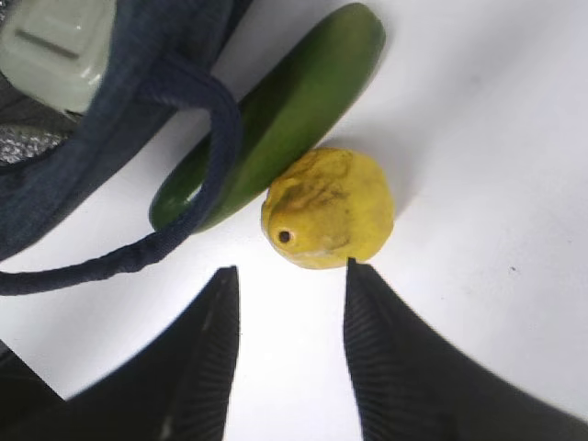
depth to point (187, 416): 6.7 centimetres
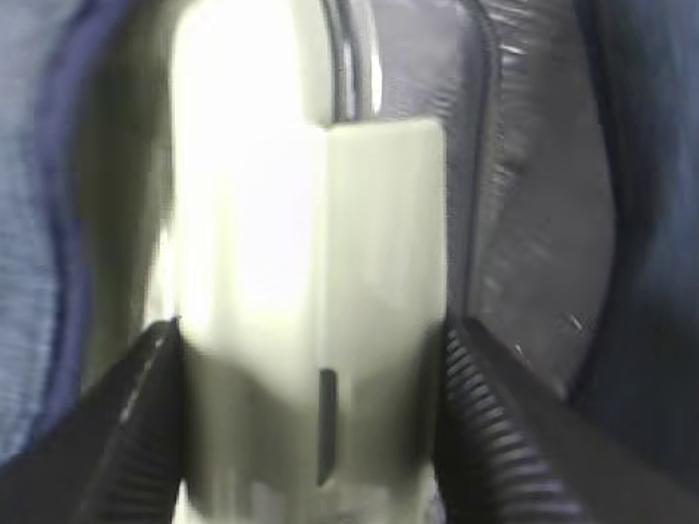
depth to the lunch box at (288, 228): 9.3 centimetres
